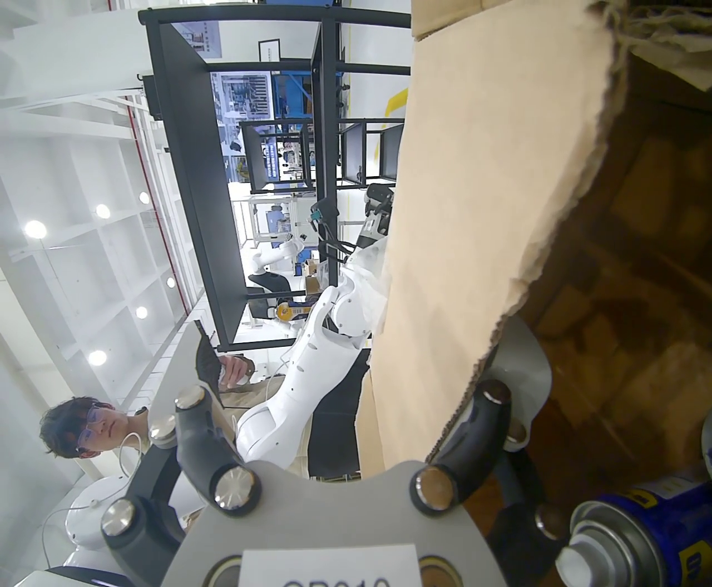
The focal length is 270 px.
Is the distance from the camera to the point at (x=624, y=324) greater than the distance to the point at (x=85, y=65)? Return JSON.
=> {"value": false}
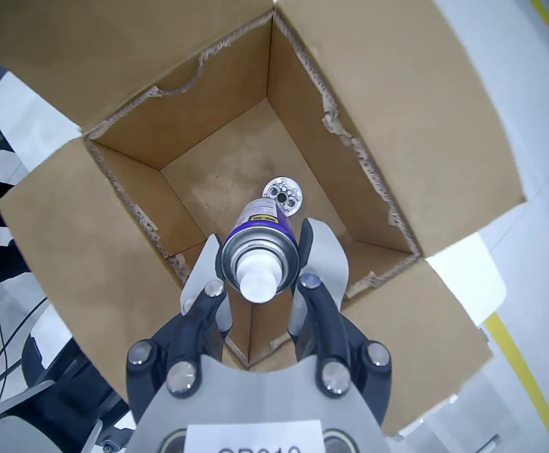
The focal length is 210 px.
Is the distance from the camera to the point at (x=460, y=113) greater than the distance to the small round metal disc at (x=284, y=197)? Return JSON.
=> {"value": false}
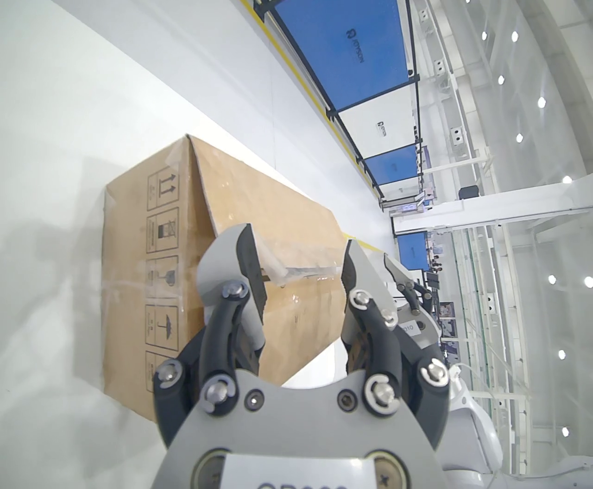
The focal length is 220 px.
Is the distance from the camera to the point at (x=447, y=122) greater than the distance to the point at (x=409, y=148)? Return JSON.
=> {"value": true}
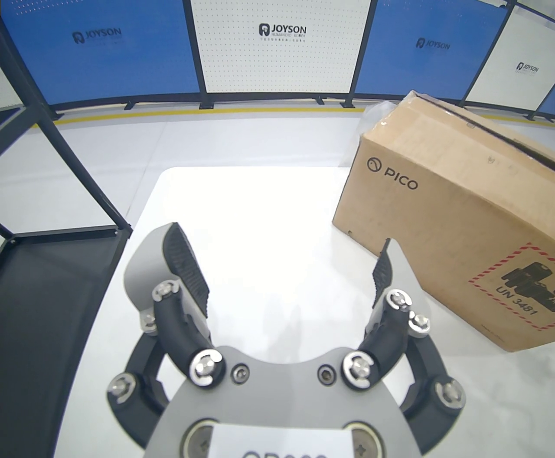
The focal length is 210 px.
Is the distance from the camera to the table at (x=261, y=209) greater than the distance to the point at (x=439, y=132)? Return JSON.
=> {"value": true}
